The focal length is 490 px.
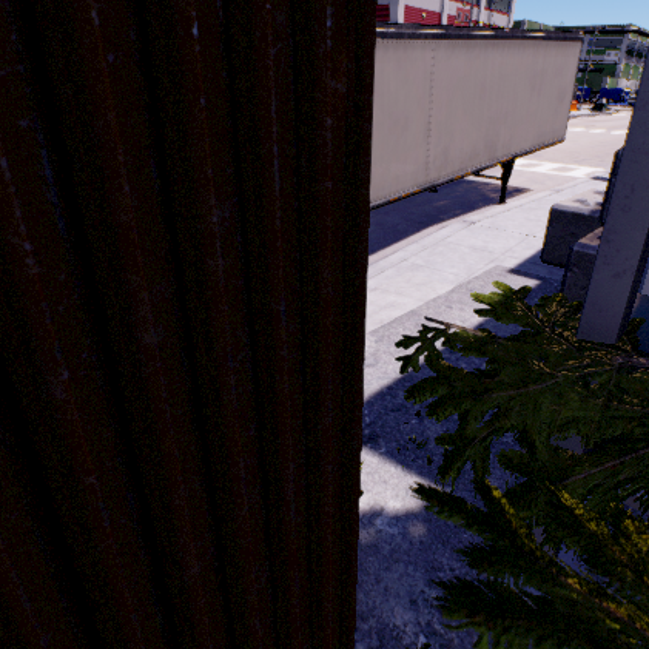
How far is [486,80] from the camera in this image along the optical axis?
10.4 metres

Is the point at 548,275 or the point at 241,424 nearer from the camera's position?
the point at 241,424

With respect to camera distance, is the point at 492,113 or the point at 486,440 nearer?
the point at 486,440

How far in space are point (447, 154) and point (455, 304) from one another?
4.66 meters

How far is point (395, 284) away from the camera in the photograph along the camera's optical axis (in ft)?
25.6

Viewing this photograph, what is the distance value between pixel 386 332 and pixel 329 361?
15.4 feet

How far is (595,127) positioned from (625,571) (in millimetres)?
49925

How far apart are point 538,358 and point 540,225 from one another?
9013mm

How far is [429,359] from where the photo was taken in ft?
7.20

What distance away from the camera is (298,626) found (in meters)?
1.76

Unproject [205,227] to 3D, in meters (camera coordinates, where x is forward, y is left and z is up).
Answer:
(1.00, 0.23, 0.19)

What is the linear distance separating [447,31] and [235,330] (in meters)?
9.79

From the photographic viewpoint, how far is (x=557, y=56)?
12.5 metres

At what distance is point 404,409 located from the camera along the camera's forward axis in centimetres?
460

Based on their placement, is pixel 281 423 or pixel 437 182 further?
pixel 437 182

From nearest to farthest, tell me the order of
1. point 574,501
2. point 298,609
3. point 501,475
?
point 574,501 → point 298,609 → point 501,475

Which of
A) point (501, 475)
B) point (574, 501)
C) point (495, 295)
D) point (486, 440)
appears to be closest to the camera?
point (574, 501)

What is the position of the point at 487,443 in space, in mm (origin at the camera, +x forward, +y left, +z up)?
(1954, -671, -485)

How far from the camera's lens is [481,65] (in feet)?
32.9

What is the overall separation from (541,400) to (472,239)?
7954 millimetres

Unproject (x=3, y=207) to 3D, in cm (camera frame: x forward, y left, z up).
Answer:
(75, 45, 17)

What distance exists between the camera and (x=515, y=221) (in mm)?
10501

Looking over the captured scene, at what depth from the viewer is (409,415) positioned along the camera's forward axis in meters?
4.51
